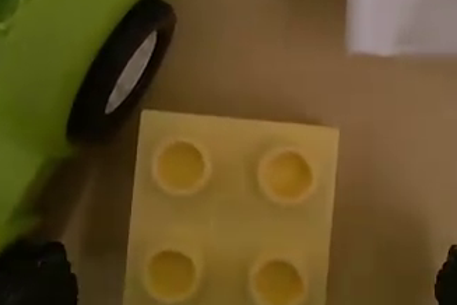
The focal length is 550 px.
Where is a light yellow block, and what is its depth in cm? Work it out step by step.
Location: (231, 221)
Edges: (130, 241), (328, 259)
Apparent size = sqrt((328 - 130)^2 + (259 - 241)^2) = 199 px
True size ≈ 3.1 cm
Distance = focal length * true size / apparent size = 550 * 3.1 / 199 = 8.6 cm
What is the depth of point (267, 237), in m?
0.085
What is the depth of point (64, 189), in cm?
10.7
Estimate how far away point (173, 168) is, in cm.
8.7
